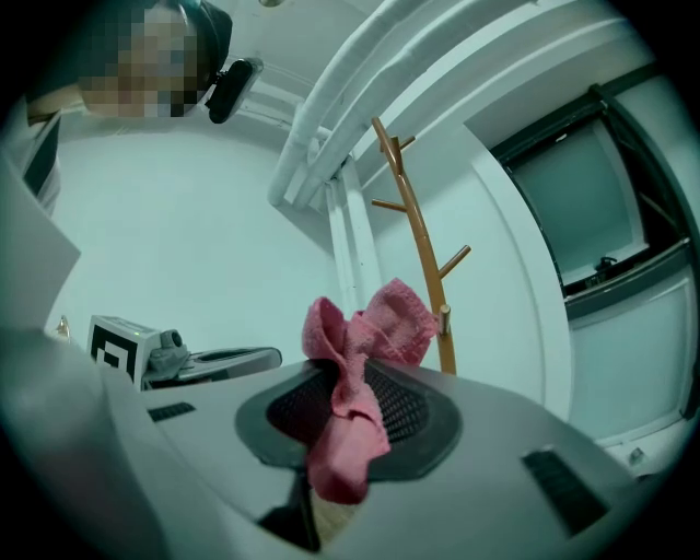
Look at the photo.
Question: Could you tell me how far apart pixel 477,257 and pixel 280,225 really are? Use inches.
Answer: ~41.0 in

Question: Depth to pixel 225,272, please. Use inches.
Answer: ~28.7 in

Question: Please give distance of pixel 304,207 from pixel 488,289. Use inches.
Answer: ~45.6 in

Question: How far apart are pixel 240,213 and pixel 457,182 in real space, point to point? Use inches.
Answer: ~44.4 in

